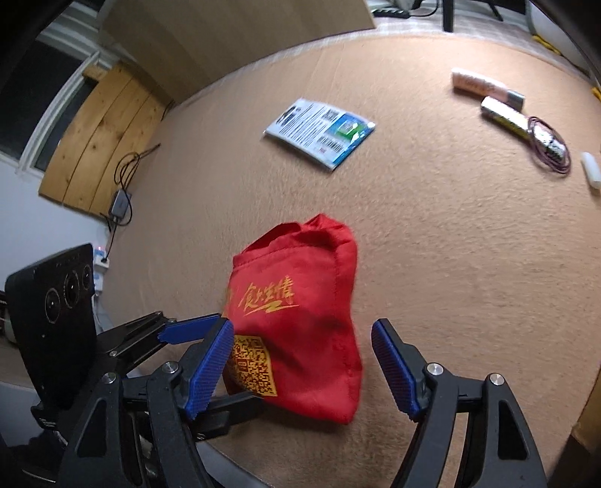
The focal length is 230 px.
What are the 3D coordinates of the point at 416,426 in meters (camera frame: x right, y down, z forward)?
(0.070, 0.102, 0.102)

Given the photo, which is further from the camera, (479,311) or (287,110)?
(287,110)

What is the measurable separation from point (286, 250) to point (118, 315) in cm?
42.4

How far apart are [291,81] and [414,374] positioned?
33.0 centimetres

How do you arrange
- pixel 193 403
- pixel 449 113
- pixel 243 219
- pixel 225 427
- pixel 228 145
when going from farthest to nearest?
1. pixel 228 145
2. pixel 243 219
3. pixel 449 113
4. pixel 225 427
5. pixel 193 403

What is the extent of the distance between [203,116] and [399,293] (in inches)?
16.86

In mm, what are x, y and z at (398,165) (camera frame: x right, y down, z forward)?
(71, -69, 148)

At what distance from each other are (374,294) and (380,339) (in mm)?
40

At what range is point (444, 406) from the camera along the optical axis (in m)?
0.050

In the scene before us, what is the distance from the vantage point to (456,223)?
0.397 feet

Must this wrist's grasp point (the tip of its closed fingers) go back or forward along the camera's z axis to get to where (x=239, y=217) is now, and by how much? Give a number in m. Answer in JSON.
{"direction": "forward", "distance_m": 0.084}

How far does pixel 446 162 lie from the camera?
0.130m

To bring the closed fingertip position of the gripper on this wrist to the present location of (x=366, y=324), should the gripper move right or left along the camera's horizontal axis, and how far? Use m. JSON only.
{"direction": "right", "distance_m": 0.039}

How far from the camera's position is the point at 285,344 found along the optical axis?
0.358ft

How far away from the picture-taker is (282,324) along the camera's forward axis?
0.357 ft

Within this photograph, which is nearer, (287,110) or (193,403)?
(193,403)

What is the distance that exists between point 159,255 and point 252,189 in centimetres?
17.8

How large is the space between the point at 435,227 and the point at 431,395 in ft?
0.340

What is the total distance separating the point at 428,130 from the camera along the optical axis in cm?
14.1

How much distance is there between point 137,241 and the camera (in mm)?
341

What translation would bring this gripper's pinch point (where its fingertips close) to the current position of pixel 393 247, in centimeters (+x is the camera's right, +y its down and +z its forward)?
(5.7, -4.4, 1.0)

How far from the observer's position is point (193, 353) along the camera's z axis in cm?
8.3

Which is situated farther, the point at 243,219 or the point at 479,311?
the point at 243,219

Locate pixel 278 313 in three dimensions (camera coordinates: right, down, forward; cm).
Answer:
(-1.1, 2.6, 11.0)

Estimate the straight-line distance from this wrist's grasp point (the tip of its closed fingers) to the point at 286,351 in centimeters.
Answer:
2.3

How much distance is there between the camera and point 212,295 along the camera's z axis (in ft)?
0.682

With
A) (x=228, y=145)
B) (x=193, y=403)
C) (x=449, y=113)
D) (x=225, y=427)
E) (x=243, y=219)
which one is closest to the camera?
(x=193, y=403)
